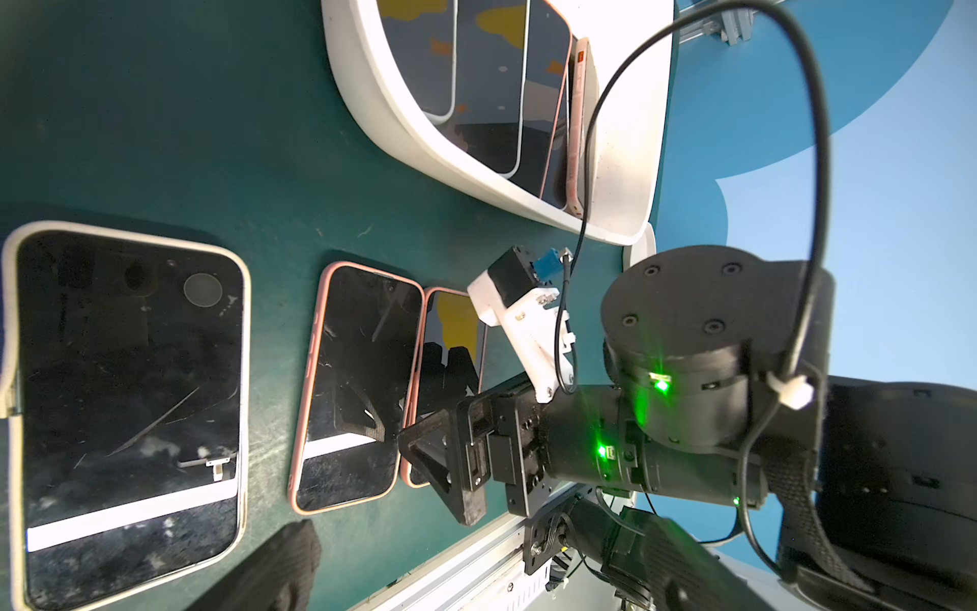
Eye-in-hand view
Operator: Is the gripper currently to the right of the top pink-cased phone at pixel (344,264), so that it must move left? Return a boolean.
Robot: True
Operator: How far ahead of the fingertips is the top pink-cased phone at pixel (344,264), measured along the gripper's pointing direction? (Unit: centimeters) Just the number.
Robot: 14.1
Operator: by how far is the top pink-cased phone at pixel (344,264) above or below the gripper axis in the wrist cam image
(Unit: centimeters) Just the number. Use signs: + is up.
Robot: 2.5
